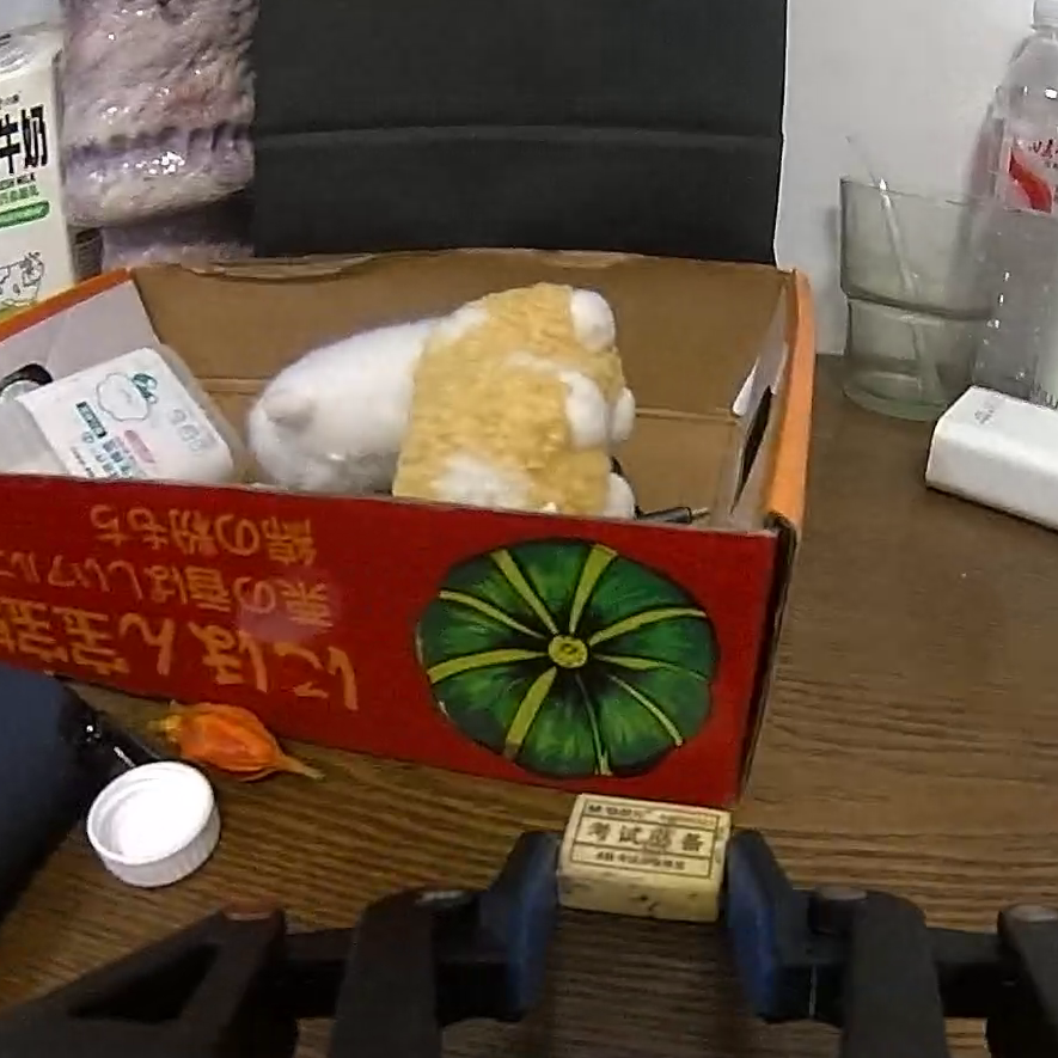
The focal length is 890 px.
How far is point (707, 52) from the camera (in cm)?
31.3
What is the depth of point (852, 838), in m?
0.188
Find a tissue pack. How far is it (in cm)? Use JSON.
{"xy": [124, 432], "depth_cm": 24.5}
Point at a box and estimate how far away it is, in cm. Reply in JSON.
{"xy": [280, 617], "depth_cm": 17.5}
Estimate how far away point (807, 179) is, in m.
0.441
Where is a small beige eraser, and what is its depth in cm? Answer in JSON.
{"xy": [642, 852], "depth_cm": 13.1}
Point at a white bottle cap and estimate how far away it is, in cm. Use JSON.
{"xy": [151, 824], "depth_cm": 16.7}
